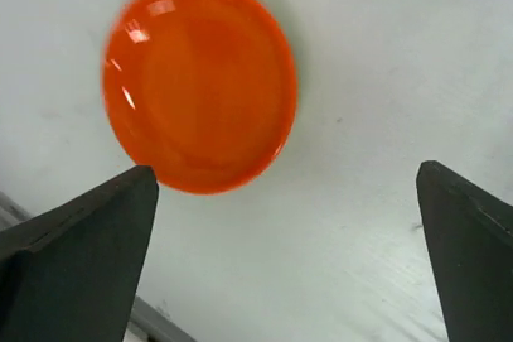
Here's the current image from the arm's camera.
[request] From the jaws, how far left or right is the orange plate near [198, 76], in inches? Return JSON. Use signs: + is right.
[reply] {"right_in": -2.8}
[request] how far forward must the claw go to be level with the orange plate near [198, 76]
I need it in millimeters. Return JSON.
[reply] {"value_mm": 169}
